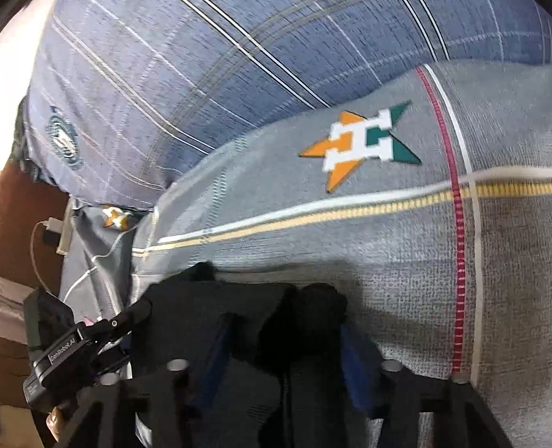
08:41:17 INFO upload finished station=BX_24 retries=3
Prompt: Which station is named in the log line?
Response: BX_24

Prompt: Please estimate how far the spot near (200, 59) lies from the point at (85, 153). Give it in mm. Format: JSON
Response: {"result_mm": 330}

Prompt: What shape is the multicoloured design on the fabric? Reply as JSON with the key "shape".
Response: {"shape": "star"}

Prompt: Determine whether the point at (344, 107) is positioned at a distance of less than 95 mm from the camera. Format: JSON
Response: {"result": false}

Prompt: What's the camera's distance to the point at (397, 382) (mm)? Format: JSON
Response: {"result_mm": 60}

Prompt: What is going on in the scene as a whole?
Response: Greyish-blue fabric with stitched lines and coloured stripes fills most of the view. A crumpled black item lies in front of it, near black mechanical parts at the bottom. Something brown is visible at the left edge.

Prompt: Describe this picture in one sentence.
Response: A dark, soft-looking item sits near black gripper parts in front of greyish-blue fabric with stripes and a star design.

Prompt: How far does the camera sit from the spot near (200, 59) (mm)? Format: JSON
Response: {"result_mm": 205}

